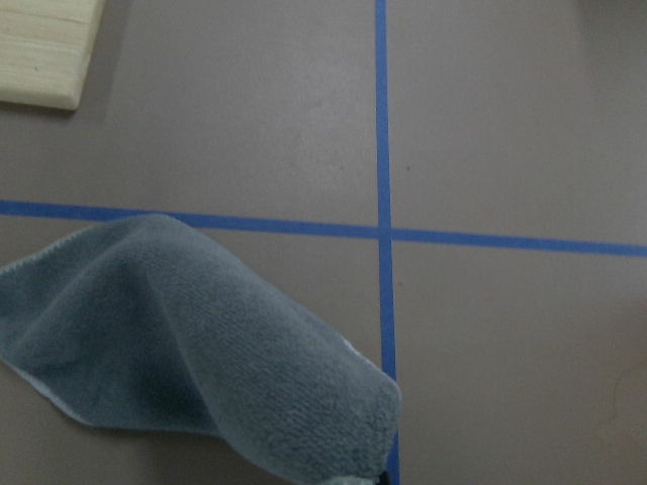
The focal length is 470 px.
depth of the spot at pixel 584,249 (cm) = 38.0
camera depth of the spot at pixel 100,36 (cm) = 35.3
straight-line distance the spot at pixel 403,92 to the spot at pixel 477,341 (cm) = 20.9
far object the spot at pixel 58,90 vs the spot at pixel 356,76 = spot at pixel 356,76
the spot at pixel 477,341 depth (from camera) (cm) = 33.9
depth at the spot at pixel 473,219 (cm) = 36.9
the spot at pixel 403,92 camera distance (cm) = 39.2
